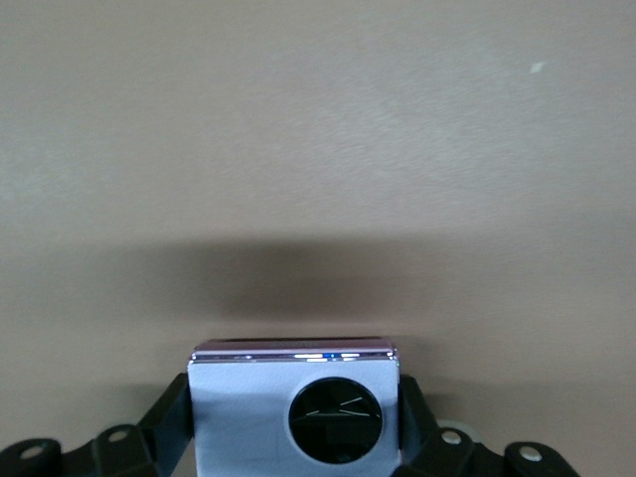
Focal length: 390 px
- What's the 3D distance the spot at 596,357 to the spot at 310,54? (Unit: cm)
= 15.1
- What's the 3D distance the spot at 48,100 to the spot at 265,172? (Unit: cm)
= 8.6
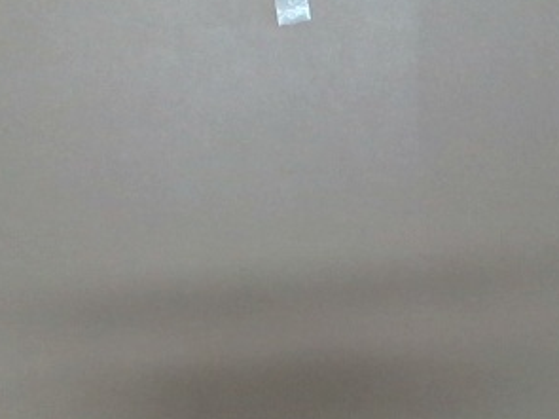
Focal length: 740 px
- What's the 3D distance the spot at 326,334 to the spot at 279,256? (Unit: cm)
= 7.1
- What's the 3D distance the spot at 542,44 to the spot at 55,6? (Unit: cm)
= 36.0
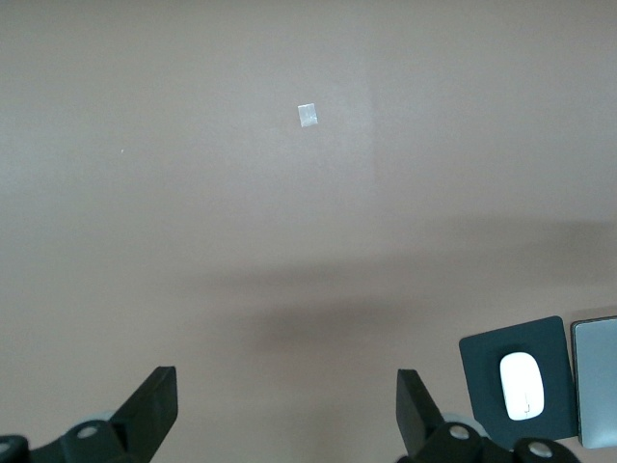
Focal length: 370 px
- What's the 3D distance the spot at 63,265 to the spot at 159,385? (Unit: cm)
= 55.3
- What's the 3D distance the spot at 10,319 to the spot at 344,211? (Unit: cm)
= 55.9
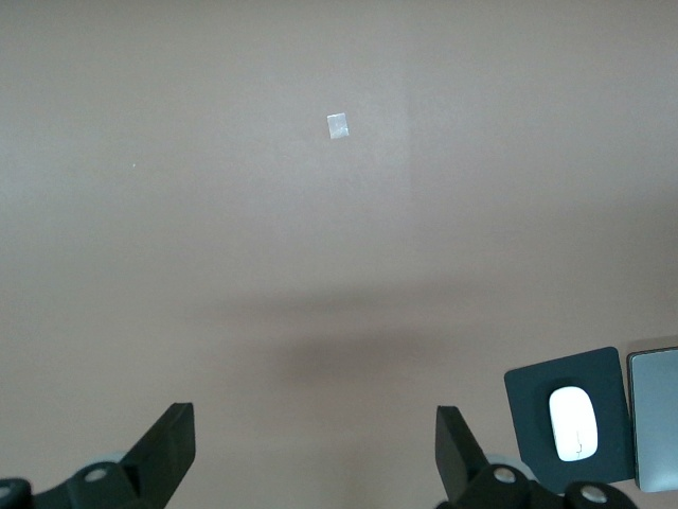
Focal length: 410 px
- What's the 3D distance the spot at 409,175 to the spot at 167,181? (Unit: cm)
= 32.3
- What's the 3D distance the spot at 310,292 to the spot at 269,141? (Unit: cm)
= 20.9
